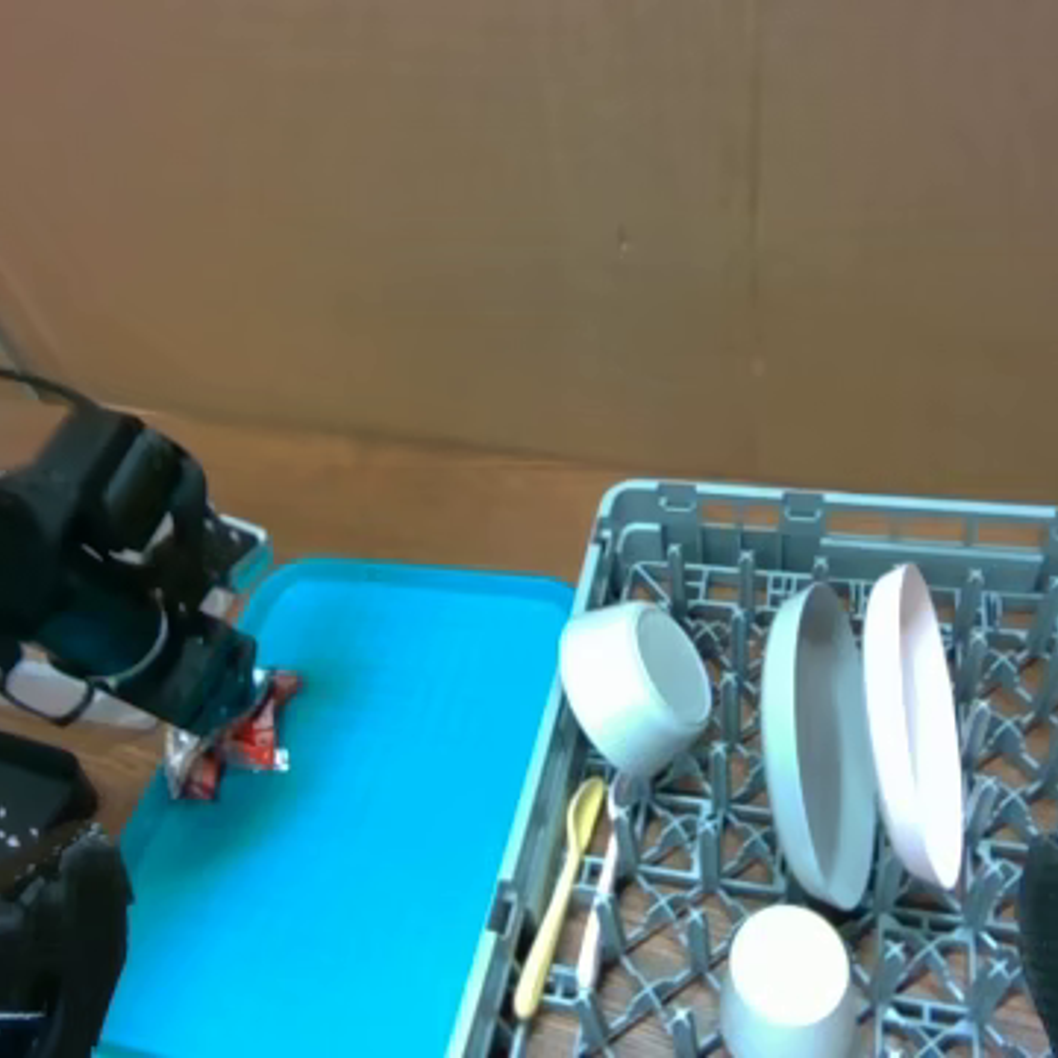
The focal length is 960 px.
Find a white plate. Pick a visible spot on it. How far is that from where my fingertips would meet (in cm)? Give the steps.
Where the fingertips would meet: at (568, 874), depth ≈ 9.5 cm
White plate: at (830, 765), depth ≈ 56.9 cm
Forward = object depth - fingertip depth = 56.9 - 9.5 = 47.4 cm
Right of the fingertips ≈ 15.6 cm
Down from the fingertips ≈ 11.0 cm
Total distance = √(forward² + right² + down²) = √(47.4² + 15.6² + 11.0²) = 51.1 cm
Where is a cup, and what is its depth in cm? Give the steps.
Position in the image: (633, 677)
Edges: (599, 609), (672, 756)
Size in the image = √((672 - 599)² + (756 - 609)²) = 164 px
Real size ≈ 10.3 cm
Depth = focal length × real size / size in the image = 960 × 10.3 / 164 = 60.3 cm
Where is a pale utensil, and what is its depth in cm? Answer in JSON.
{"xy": [583, 809], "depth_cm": 63.0}
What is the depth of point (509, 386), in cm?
87.9
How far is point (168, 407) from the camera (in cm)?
107.9
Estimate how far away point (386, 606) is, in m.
0.821
